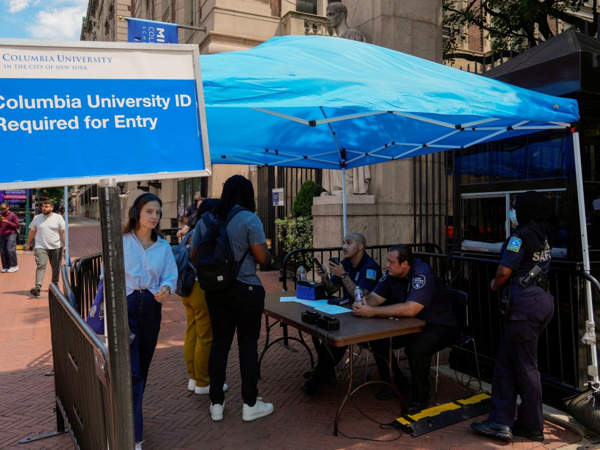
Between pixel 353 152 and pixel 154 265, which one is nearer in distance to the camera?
pixel 154 265

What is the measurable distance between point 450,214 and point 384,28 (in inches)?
162

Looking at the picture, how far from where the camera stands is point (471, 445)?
12.3 ft

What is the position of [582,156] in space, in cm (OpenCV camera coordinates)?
(250, -61, 434)

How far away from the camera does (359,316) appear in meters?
4.40

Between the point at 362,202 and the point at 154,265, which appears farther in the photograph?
the point at 362,202

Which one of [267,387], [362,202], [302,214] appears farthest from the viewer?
[302,214]

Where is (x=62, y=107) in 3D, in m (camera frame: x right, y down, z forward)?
(-0.92, -0.46, 1.91)

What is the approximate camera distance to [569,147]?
428cm

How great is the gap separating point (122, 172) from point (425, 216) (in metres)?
7.16

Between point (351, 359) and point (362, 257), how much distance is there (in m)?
1.43

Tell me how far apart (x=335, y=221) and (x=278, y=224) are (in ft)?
12.8

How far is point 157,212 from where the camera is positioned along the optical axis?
149 inches

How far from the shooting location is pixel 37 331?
763cm

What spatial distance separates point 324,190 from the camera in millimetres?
10803

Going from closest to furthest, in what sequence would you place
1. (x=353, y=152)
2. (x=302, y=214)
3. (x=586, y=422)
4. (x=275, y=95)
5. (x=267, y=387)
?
1. (x=275, y=95)
2. (x=586, y=422)
3. (x=267, y=387)
4. (x=353, y=152)
5. (x=302, y=214)

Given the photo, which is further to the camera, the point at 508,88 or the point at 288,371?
the point at 288,371

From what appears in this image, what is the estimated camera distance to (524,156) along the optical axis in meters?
4.80

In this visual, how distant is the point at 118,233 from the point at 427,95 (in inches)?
96.4

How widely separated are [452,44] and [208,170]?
1755 cm

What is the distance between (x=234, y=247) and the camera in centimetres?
395

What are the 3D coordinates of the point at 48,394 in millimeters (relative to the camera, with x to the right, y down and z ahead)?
(-2565, 1727, 5019)

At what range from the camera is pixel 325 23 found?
58.0 feet
